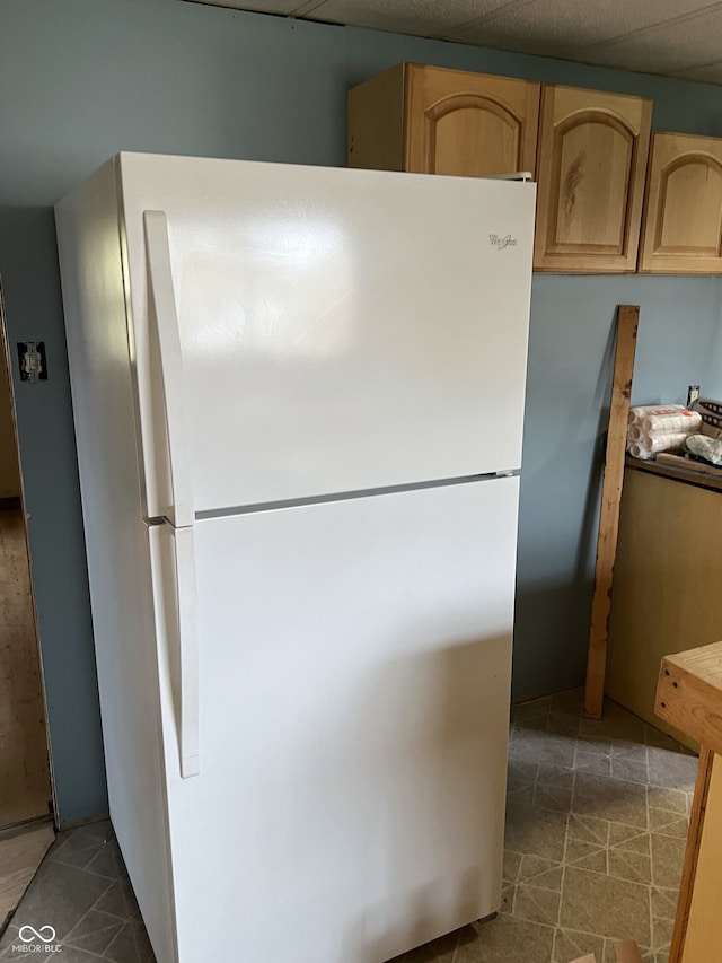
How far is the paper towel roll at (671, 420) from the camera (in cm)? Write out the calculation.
Opposite edges: (642, 422), (701, 421)
Physical span: about 21.4 cm
Apparent span = sqrt((701 - 642)^2 + (422 - 421)^2) = 59 px
Focal length: about 730 px
Distance from the camera = focal length * physical span / apparent span = 730 * 21.4 / 59 = 264.8 cm
